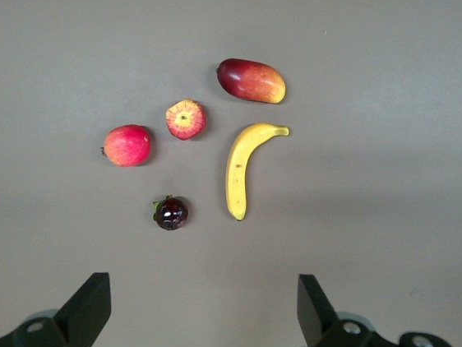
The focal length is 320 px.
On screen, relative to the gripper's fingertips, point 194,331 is lower.
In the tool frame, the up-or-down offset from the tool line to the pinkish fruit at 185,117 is 11.8 cm up.
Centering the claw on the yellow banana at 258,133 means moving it 7.1 cm right and 9.2 cm up.
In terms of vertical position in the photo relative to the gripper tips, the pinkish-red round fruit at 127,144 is further up.
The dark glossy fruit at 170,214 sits 57.3 cm from the camera.
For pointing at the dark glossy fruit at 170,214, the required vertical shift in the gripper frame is down.
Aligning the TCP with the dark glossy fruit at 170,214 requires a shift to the left.
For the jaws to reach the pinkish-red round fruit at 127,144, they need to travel 15.4 cm left, 7.3 cm up and 38.1 cm forward.
